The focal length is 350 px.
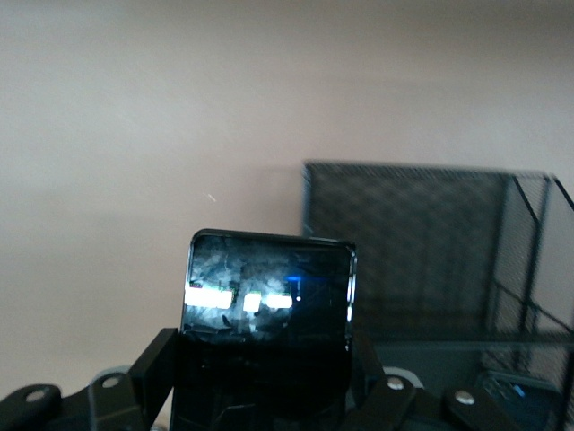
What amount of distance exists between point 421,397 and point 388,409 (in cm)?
1.6

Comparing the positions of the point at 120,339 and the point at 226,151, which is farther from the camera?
the point at 120,339

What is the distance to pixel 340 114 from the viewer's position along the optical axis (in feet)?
1.275

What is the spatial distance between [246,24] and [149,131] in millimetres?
157

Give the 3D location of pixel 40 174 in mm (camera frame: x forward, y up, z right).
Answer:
(386, 48, -279)

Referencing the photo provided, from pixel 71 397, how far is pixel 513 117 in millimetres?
469

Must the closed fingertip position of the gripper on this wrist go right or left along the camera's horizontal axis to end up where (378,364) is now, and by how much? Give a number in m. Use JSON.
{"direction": "right", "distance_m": 0.043}

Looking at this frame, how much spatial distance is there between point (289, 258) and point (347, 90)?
295mm

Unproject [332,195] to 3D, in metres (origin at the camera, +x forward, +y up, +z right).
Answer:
(0.402, 0.025, 0.050)

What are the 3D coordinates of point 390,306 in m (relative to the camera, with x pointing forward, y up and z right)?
(0.430, -0.111, 0.126)

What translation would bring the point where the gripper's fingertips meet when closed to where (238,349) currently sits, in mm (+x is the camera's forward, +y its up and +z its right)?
(-22, 5, -10)

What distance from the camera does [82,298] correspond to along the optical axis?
0.412 metres

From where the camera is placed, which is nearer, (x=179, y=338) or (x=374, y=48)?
(x=179, y=338)

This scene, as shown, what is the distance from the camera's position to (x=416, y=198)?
1.337 ft

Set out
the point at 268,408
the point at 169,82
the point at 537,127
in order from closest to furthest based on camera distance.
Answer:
the point at 268,408
the point at 169,82
the point at 537,127

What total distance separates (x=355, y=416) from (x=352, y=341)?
0.051 metres

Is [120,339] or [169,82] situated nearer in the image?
[169,82]

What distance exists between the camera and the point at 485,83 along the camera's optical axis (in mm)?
390

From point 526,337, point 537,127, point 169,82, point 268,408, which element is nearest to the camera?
point 268,408

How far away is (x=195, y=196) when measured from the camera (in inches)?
15.65

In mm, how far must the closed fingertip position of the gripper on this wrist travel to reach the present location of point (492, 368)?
243

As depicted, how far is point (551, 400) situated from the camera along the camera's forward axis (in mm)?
299

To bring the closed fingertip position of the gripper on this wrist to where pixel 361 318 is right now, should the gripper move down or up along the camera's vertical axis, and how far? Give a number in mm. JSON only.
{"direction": "down", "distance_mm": 66}

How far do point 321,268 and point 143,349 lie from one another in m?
0.373

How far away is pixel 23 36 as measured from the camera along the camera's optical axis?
0.363 metres

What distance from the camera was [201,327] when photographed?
5.67 inches

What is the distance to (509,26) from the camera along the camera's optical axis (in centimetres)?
38.1
